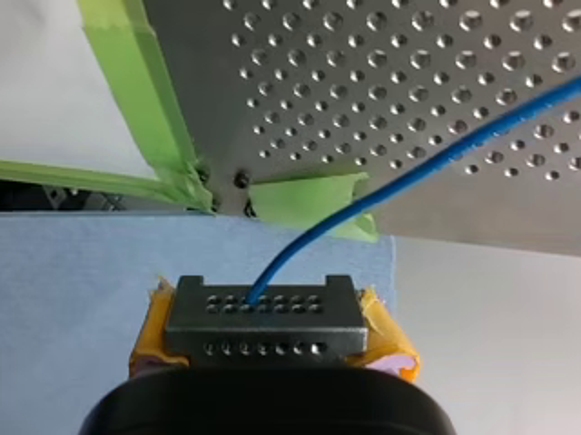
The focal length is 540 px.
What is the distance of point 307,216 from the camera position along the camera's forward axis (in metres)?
0.373

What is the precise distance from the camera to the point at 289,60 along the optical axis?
0.284 m

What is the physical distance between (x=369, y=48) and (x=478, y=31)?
48 mm

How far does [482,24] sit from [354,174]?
0.115 metres

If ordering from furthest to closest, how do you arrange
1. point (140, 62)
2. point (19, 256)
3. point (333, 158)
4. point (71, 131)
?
point (19, 256) → point (71, 131) → point (333, 158) → point (140, 62)

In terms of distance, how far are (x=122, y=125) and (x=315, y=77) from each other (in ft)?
0.470

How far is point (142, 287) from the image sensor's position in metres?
0.473

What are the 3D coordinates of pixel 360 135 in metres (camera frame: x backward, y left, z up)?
(-0.315, -0.039, 0.047)

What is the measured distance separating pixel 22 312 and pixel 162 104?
30.4 cm

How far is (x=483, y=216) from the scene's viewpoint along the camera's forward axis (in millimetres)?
338

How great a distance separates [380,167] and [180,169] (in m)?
0.139

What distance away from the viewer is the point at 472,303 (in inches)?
23.47

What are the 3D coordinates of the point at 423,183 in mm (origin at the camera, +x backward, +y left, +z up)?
(-328, -78, 20)

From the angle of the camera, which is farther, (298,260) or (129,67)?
(298,260)

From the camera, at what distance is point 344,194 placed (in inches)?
13.67

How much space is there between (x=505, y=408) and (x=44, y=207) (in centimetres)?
77.7

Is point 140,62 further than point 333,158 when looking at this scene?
No

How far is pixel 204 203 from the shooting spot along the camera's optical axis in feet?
1.291

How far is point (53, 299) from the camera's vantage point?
49.8 centimetres

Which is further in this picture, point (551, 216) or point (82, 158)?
point (82, 158)

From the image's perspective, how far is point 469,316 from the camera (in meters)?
0.612

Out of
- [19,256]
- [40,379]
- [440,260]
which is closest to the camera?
[19,256]

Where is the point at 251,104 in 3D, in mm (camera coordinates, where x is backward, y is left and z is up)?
(-316, 23, 65)
